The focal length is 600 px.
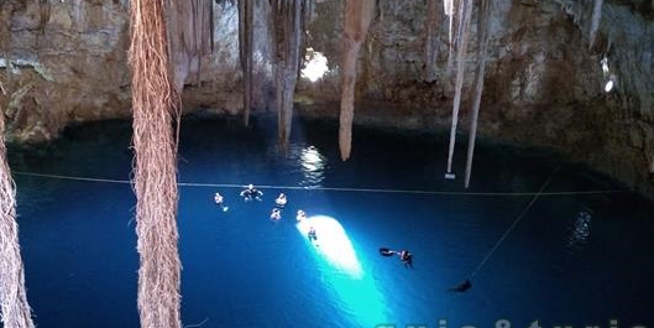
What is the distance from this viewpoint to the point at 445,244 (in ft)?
35.2

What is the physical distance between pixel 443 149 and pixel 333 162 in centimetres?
283

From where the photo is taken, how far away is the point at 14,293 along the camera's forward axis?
3.39 meters

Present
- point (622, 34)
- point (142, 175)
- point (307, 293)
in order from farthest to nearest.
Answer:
1. point (622, 34)
2. point (307, 293)
3. point (142, 175)

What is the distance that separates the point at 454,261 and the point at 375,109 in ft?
21.3

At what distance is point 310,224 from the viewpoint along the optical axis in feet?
36.9

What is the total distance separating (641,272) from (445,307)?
3426 millimetres

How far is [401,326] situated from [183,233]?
14.4ft

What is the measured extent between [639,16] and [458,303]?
6147 mm

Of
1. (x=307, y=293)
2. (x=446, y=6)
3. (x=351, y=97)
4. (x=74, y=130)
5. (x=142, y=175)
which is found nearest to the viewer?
(x=142, y=175)

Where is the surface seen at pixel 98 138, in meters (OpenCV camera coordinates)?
(-5.58, -0.63, 14.63)

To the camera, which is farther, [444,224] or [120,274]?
[444,224]

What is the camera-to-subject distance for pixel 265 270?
9.76m

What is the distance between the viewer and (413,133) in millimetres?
15696

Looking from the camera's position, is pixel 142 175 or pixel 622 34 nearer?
pixel 142 175

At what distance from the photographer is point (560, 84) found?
47.6ft

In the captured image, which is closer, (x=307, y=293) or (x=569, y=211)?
(x=307, y=293)

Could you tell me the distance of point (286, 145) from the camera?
6.39 meters

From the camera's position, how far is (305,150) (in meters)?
14.7

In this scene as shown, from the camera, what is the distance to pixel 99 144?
1428cm

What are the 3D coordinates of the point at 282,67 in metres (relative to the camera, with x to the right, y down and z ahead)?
(-0.50, -1.09, 6.77)

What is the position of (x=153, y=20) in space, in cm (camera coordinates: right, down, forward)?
(-86, -71, 297)

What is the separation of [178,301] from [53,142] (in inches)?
472
